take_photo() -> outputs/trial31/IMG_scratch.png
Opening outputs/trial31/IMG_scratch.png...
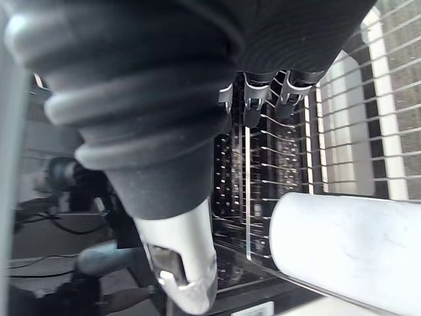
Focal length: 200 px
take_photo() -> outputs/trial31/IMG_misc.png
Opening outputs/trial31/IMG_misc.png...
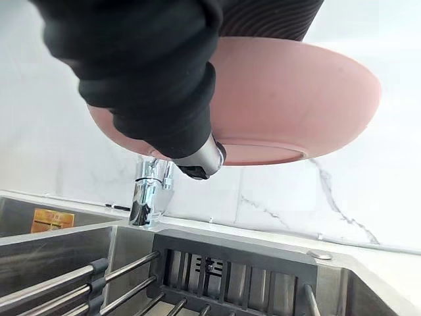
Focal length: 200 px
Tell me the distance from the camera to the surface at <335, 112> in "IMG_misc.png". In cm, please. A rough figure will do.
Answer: 8 cm.
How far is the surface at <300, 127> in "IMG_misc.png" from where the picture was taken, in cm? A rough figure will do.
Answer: 8 cm.
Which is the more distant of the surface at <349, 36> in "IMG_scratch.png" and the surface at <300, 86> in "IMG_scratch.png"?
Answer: The surface at <300, 86> in "IMG_scratch.png".
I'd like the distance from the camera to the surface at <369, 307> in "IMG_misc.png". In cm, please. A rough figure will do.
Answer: 14 cm.
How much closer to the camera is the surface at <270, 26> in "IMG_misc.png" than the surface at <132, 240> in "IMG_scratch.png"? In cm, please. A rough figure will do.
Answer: 8 cm.
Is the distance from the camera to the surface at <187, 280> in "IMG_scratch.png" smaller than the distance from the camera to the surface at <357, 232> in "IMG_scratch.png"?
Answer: Yes.
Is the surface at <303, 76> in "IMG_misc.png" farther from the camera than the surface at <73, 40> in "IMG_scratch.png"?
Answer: Yes.
